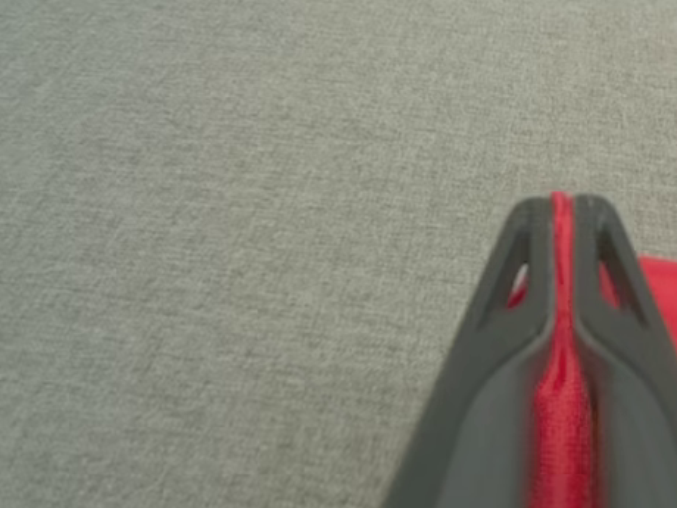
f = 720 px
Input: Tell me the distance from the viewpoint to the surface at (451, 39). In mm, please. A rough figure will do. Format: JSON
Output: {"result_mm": 245}
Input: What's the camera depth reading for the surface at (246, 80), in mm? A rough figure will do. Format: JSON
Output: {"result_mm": 237}
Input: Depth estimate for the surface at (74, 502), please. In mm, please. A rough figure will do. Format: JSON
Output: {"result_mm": 156}
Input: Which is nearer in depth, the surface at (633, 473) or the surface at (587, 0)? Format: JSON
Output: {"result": "surface at (633, 473)"}
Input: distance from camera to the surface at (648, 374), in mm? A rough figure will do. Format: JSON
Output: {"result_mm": 70}
